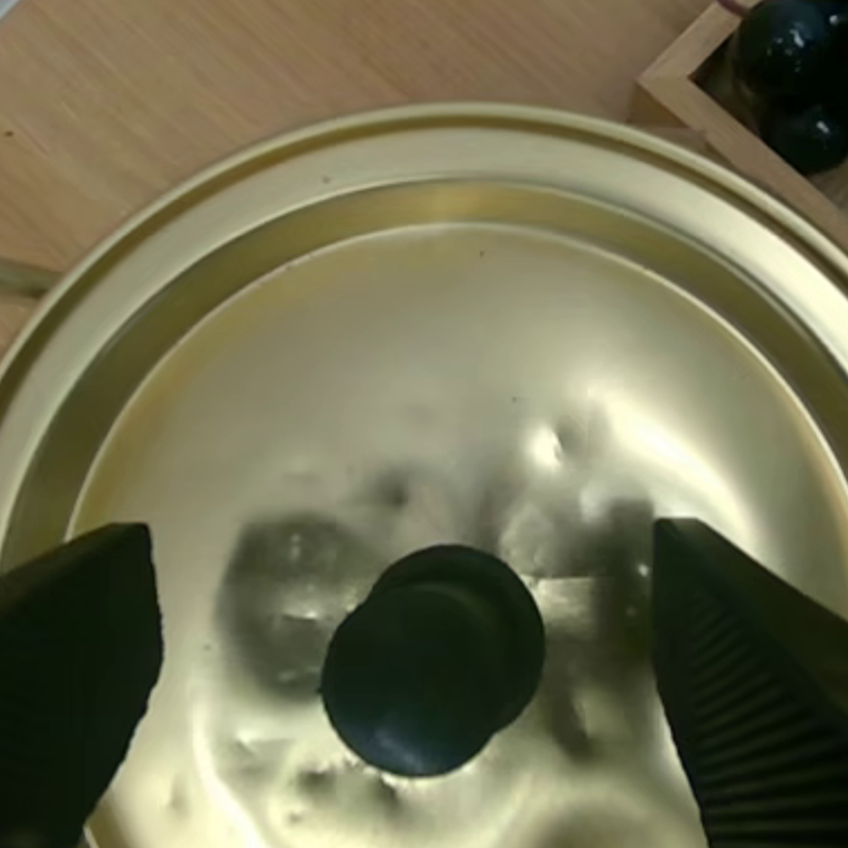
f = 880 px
Guess how far the lid is from the lens.
a) 14.3 centimeters b) 31.2 centimeters
a) 14.3 centimeters
What gripper opening do I need for the black knob?
a) 2.3 centimeters b) 3.8 centimeters c) 6.5 centimeters
a) 2.3 centimeters
Let me know the length of the black knob.
a) 2.1 centimeters b) 1.3 centimeters c) 3.3 centimeters
c) 3.3 centimeters
